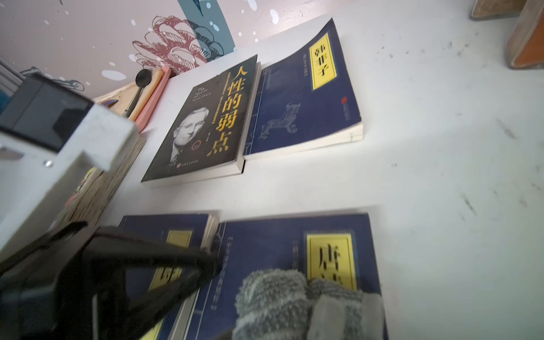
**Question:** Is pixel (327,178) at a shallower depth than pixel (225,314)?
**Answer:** no

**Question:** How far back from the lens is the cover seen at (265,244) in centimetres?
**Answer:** 13.7

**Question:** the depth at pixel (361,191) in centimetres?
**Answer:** 13.6

